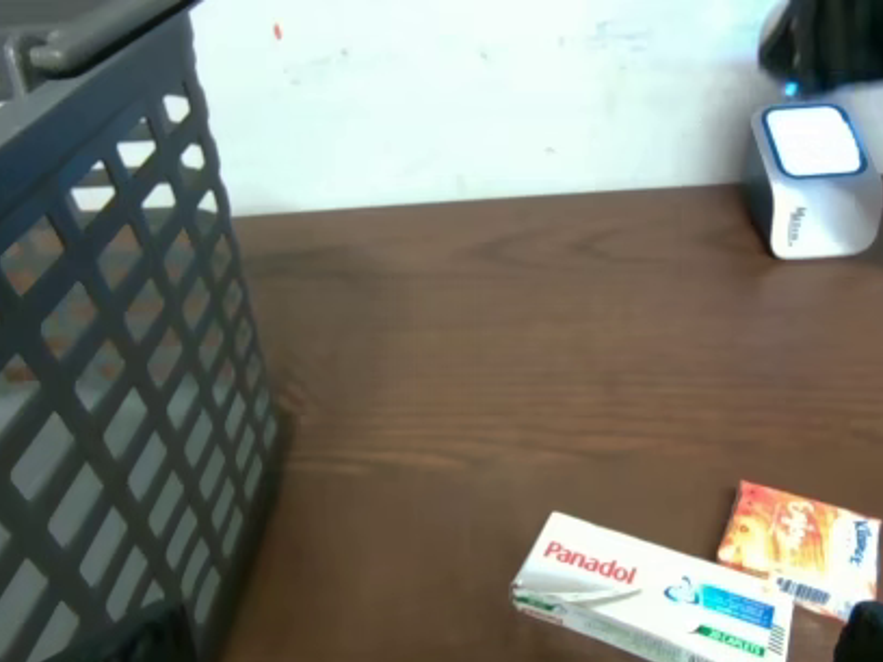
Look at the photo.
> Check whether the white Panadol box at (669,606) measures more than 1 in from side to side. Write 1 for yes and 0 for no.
1
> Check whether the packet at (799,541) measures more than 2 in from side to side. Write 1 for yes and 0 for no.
1
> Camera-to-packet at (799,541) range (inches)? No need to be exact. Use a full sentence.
The z-distance from the camera to the packet at (799,541) is 14 in.
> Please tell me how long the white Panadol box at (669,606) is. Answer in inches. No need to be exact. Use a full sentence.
Measured along its longest side, the white Panadol box at (669,606) is about 5 in.
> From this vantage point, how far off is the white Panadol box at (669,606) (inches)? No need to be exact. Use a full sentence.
Along the camera's viewing axis, the white Panadol box at (669,606) is 13 in out.
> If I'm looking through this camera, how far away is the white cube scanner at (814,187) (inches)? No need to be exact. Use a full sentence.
The white cube scanner at (814,187) lies at roughly 21 in from the camera.
